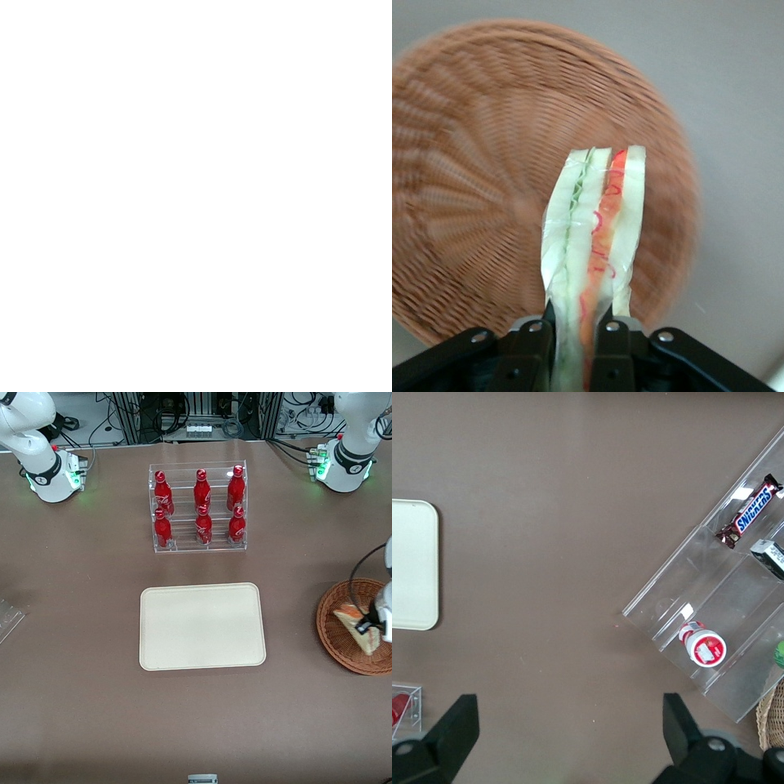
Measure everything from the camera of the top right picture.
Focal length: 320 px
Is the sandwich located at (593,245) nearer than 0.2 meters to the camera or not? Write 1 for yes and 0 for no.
1
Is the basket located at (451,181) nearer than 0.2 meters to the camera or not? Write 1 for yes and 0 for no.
0
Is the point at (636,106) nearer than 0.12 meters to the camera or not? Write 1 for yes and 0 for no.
0
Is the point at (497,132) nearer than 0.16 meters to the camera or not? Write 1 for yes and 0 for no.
0
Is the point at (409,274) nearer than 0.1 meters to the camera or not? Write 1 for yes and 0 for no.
0
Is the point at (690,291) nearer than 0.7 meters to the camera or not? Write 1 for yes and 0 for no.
1
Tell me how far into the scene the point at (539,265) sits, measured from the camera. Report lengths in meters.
0.314 meters
